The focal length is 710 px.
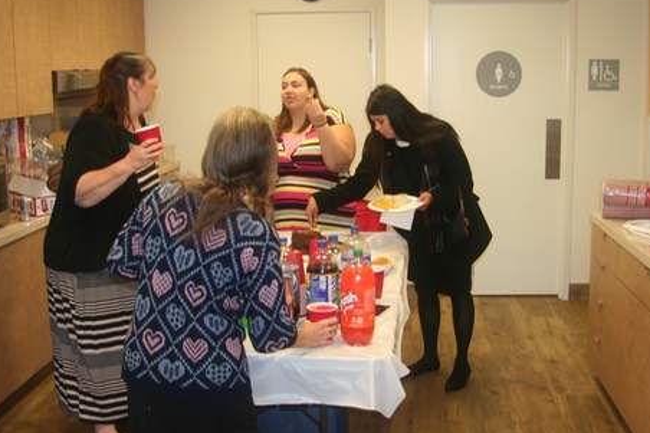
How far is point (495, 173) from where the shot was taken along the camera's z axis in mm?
4874

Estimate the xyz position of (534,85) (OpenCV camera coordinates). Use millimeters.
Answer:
(1403, -878, 4735)

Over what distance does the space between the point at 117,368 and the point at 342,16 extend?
3.46m

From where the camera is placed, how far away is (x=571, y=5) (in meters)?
4.58

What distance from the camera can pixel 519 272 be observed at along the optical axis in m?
4.99

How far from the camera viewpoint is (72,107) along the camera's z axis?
4904 millimetres

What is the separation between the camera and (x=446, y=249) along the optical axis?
3.35 metres

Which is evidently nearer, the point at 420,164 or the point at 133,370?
the point at 133,370

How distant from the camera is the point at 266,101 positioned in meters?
5.62

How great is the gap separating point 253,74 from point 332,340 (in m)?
3.90

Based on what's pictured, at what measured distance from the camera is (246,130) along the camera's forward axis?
5.55 feet

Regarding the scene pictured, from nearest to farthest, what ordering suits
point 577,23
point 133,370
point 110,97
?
point 133,370, point 110,97, point 577,23

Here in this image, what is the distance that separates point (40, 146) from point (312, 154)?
6.19ft

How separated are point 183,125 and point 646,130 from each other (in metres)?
3.43

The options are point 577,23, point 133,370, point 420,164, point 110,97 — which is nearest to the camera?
point 133,370

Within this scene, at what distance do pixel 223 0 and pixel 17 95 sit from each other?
213 cm

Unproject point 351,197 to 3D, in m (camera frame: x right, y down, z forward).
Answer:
(0.12, -0.08, 3.09)

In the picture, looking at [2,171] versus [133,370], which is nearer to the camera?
[133,370]

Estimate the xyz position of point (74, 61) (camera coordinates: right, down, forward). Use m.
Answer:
(-1.57, -0.97, 4.46)

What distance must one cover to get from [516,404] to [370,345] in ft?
5.55

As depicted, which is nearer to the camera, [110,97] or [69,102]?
[110,97]

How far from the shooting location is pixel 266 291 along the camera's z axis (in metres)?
1.67

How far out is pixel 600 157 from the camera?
473 cm
